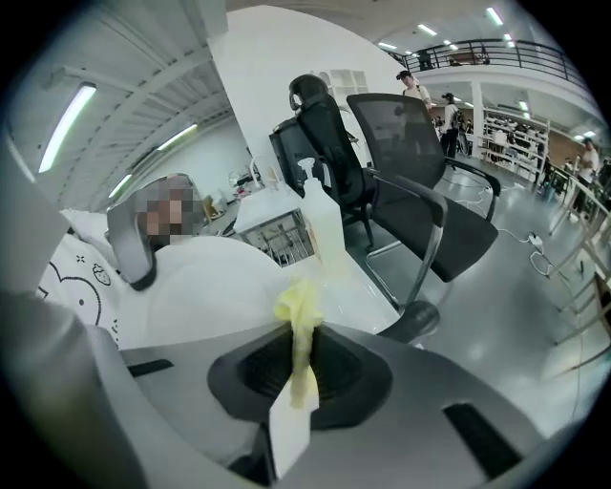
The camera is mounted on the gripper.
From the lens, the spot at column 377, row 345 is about 0.061 m away.
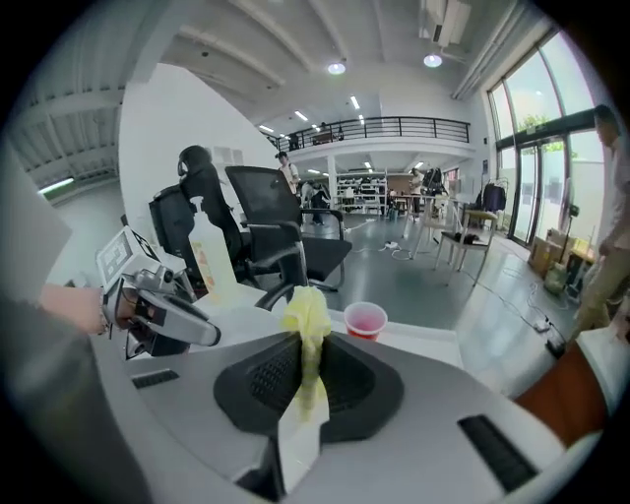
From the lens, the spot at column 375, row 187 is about 4.830 m away.
